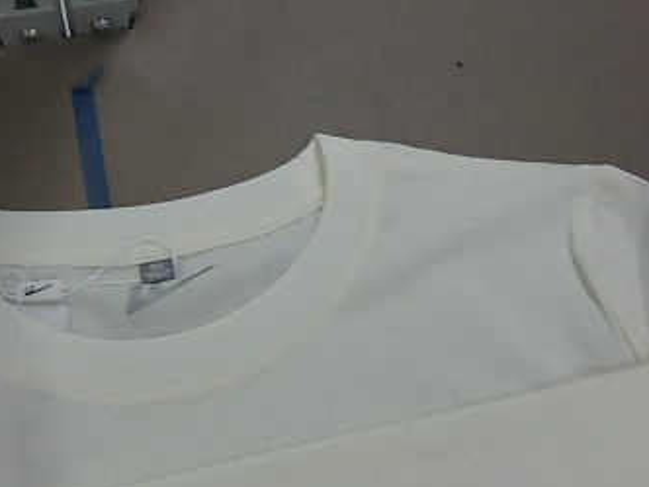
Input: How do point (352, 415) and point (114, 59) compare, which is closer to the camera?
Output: point (352, 415)
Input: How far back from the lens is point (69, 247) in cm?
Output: 38.2 cm
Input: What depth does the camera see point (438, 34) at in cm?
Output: 46.2 cm
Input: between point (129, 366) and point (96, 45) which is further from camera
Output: point (96, 45)
